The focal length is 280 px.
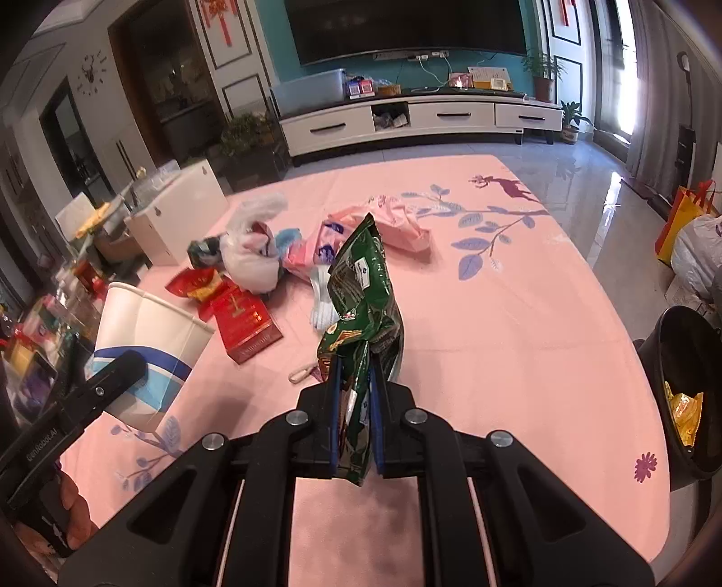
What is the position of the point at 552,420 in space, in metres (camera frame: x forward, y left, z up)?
(0.159, -0.150, -0.098)

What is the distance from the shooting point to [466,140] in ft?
5.342

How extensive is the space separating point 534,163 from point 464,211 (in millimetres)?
1531

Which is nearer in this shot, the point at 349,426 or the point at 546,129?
the point at 349,426

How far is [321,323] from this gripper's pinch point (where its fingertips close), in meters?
0.105

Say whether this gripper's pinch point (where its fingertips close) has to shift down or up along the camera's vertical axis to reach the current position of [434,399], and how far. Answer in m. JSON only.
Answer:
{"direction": "down", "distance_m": 0.045}

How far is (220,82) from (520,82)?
230.6cm

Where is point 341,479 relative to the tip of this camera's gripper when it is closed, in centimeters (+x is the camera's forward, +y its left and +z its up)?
(3.9, 1.3, -9.8)

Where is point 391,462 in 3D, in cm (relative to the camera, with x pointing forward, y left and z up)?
(6.4, -0.9, -4.5)

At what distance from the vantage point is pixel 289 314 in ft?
0.940

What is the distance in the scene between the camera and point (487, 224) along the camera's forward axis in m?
0.329

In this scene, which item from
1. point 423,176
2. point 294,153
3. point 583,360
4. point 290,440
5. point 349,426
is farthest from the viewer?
point 294,153

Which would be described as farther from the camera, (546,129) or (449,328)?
(546,129)

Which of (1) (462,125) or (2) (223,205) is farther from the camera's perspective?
(1) (462,125)

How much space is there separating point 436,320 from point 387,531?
0.604 ft

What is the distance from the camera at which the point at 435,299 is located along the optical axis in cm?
26.4

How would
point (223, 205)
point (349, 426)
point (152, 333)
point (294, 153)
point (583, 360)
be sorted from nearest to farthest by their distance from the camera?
point (349, 426) < point (152, 333) < point (583, 360) < point (223, 205) < point (294, 153)

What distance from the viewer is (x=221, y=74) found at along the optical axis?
1440mm

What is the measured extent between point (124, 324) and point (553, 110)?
2.441 metres

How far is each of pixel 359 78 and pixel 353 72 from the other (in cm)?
16.9

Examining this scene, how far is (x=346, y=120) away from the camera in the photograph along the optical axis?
1554 mm

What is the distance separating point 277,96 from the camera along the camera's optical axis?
4.930 feet

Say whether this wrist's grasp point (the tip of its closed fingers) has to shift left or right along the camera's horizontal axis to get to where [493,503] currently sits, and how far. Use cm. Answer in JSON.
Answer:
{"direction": "right", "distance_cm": 3.3}

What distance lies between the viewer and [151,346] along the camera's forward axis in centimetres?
13.5

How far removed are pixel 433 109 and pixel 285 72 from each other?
1103mm

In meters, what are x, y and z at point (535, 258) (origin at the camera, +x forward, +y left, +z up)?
(0.273, -0.206, 0.040)

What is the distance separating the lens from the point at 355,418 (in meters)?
0.100
